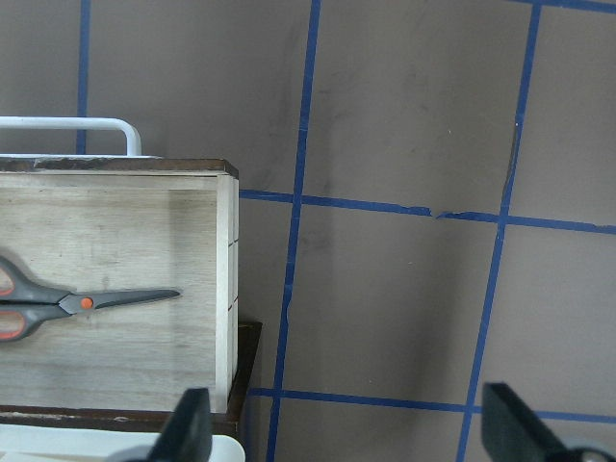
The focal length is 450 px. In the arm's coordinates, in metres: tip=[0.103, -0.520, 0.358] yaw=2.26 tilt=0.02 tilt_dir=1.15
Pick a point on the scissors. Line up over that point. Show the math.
Scissors: at (29, 303)
Where the gripper would land: (319, 248)
Gap right in the picture ≈ -0.260 m
Gap up in the picture ≈ -0.027 m
Picture right, in the arm's axes = (cos(yaw), sin(yaw)) = (cos(2.26), sin(2.26)) = (-0.636, 0.772)
Picture up, in the arm's axes = (-sin(yaw), cos(yaw)) = (-0.772, -0.636)
Move = gap right × picture right + gap up × picture up = -0.260 × (-0.636, 0.772) + (-0.027) × (-0.772, -0.636) = (0.186, -0.184) m
Target = tip + move = (0.103, -0.520) + (0.186, -0.184) = (0.289, -0.704) m
Distance to move = √(0.186² + (-0.184)²) = 0.262 m
Lined up before moving (within 0.02 m)? 0.262 ≥ 0.02, so no
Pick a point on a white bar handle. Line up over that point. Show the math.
White bar handle: at (7, 122)
Where the gripper would land: (319, 248)
Gap right in the picture ≈ -0.254 m
Gap up in the picture ≈ 0.129 m
Picture right, in the arm's axes = (cos(yaw), sin(yaw)) = (cos(2.26), sin(2.26)) = (-0.636, 0.772)
Picture up, in the arm's axes = (-sin(yaw), cos(yaw)) = (-0.772, -0.636)
Move = gap right × picture right + gap up × picture up = -0.254 × (-0.636, 0.772) + 0.129 × (-0.772, -0.636) = (0.062, -0.278) m
Target = tip + move = (0.103, -0.520) + (0.062, -0.278) = (0.165, -0.798) m
Distance to move = √(0.062² + (-0.278)²) = 0.285 m
Lined up before moving (within 0.02 m)? 0.285 ≥ 0.02, so no
